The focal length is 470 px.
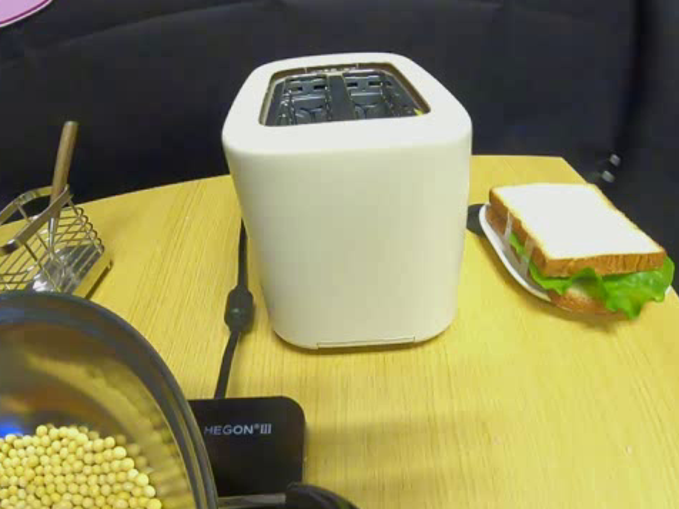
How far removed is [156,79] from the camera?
0.587 m

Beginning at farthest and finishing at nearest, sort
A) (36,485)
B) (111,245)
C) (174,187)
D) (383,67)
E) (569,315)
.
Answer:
(174,187)
(111,245)
(383,67)
(569,315)
(36,485)

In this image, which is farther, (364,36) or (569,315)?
(364,36)

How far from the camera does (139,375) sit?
15.5cm

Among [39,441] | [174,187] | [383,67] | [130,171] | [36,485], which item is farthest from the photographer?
[130,171]

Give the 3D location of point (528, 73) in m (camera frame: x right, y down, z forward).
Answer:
(0.308, -0.349, 0.652)

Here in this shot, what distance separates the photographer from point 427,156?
212 mm

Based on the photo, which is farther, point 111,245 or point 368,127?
point 111,245

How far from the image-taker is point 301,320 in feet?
0.936

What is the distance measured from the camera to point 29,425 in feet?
0.653

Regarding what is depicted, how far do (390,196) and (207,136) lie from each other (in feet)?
1.695

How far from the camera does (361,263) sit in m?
0.253

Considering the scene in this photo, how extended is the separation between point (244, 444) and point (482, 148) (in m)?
0.683

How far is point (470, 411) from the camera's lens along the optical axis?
25.4 centimetres

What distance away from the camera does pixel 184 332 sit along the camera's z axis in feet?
1.086

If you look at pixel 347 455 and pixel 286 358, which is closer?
pixel 347 455

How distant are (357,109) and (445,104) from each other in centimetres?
10.7

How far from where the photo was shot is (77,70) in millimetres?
549

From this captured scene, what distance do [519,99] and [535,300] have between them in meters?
0.509

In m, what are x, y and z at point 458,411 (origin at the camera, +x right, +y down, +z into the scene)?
(0.074, 0.103, 0.255)

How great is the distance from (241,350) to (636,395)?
0.279 m

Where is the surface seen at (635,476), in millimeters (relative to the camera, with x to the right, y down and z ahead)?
(183, 131, 200)

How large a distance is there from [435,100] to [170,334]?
0.864 ft
